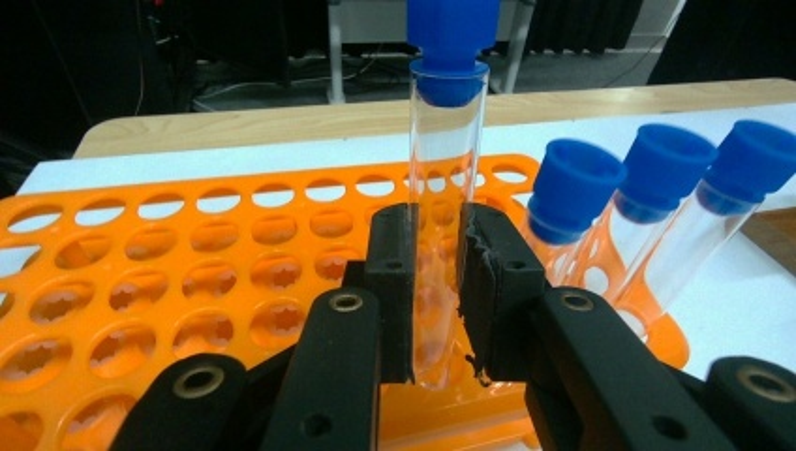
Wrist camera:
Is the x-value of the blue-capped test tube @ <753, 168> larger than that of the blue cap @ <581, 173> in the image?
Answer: yes
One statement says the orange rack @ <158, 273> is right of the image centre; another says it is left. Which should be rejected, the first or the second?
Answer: the first
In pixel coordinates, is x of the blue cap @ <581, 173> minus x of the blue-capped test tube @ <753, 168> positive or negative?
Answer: negative
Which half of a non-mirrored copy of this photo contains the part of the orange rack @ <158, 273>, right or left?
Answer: left
